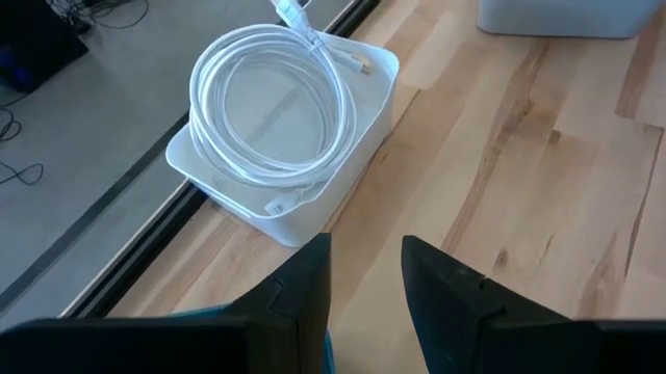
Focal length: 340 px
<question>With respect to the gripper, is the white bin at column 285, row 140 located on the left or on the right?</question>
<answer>left</answer>
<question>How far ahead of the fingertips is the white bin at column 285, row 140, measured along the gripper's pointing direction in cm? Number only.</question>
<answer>26.7</answer>
